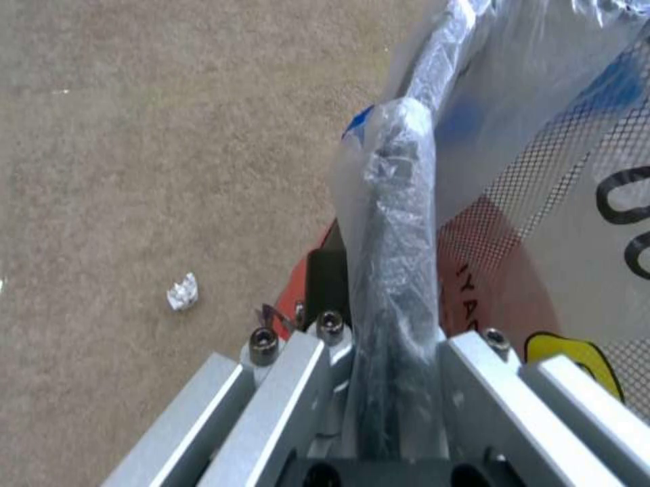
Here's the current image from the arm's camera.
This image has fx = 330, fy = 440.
- Please tell me the depth of the point at <30, 210> as seen from the camera.
a) 20cm
b) 36cm
- b) 36cm
- From where this photo was taken, how far away is the point at <233, 320>?
a) 36cm
b) 22cm
- a) 36cm
- Tell me the distance between the camera and the point at <33, 111>.
a) 270cm
b) 76cm
c) 144cm
d) 41cm
- d) 41cm
- Is the point at <240, 271> located more distant from the camera compared to the point at <491, 120>?
a) Yes
b) No
- a) Yes
- Compared to the point at <50, 416>, how much farther from the lens is the point at <151, 113>?
a) 3cm
b) 14cm
c) 7cm
- b) 14cm
- What's the distance between the point at <491, 120> and the point at <50, 416>?
a) 21cm
b) 6cm
c) 11cm
d) 40cm
- d) 40cm
